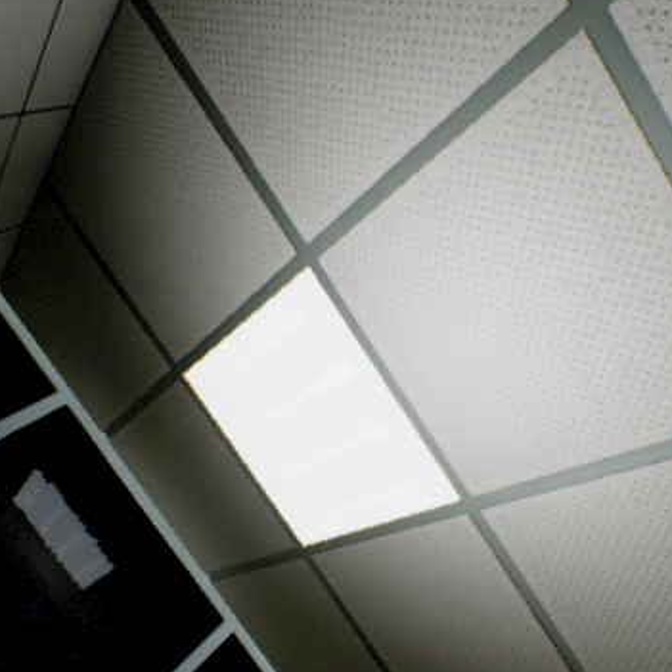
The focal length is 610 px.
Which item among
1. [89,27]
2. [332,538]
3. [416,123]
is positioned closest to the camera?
[416,123]

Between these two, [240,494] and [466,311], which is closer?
[466,311]

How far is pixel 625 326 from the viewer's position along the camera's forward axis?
1.56m

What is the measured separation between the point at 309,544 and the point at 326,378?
0.94 m

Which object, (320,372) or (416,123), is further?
(320,372)

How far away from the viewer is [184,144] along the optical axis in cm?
219

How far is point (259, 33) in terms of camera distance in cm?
187

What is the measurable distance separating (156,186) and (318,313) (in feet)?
2.60

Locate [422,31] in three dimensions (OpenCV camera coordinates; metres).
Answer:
(0.20, -0.71, 1.61)

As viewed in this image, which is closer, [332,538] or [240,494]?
[332,538]

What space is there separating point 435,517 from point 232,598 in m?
1.69

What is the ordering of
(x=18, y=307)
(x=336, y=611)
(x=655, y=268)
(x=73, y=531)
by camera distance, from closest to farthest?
1. (x=655, y=268)
2. (x=336, y=611)
3. (x=73, y=531)
4. (x=18, y=307)

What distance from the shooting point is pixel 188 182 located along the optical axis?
2.25 m

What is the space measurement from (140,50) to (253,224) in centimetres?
65

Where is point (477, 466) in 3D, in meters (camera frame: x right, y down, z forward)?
(0.46, 0.43, 1.97)

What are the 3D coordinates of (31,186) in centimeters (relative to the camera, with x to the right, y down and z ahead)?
(-131, -62, 276)

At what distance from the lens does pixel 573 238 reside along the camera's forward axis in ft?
5.13

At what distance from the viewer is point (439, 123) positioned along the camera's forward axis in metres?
1.66

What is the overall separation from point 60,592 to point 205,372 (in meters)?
1.44

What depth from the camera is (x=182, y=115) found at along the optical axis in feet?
7.06

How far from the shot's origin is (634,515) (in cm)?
172

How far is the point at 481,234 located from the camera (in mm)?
1696

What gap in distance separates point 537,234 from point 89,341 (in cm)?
229
